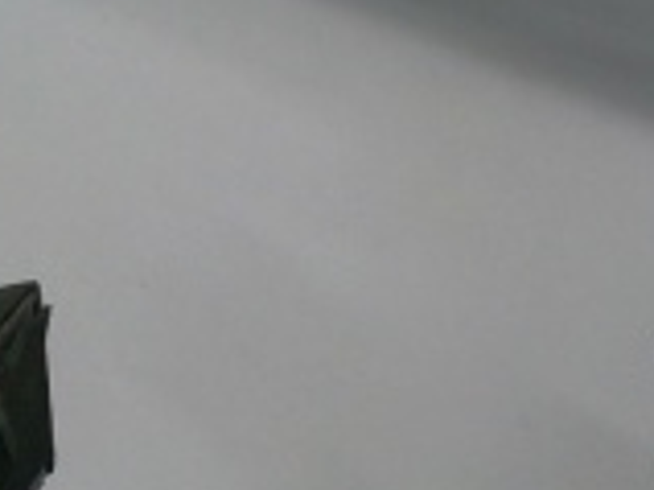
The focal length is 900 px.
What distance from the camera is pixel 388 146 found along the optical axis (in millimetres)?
218

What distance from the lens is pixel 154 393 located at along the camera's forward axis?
0.635ft

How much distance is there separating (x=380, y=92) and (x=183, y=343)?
8.0cm

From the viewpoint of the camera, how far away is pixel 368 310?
0.195 m

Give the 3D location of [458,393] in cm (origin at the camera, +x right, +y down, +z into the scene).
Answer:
(2.6, 3.0, 18.2)

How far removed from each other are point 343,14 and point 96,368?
115 mm

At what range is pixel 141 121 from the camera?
23.7 cm

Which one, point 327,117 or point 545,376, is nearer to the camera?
point 545,376

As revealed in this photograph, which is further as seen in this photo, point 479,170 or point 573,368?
point 479,170

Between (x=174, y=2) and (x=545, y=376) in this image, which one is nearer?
(x=545, y=376)

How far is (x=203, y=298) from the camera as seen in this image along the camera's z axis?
0.670 feet

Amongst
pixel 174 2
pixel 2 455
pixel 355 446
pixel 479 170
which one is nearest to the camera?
pixel 2 455

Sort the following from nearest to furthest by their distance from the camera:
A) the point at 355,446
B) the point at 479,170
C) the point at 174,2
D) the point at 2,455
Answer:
the point at 2,455 < the point at 355,446 < the point at 479,170 < the point at 174,2

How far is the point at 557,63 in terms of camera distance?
22.1 centimetres

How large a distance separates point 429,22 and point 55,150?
0.104 metres

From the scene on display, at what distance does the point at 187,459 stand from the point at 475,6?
5.36 inches

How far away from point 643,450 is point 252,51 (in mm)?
142

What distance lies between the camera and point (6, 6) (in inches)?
10.67

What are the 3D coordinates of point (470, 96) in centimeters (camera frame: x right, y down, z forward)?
(3.5, -3.6, 22.1)

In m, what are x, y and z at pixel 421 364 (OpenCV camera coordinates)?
(0.019, 0.025, 0.186)

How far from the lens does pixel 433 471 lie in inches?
6.84

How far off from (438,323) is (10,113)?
13.7 cm

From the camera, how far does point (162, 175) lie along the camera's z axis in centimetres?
22.6
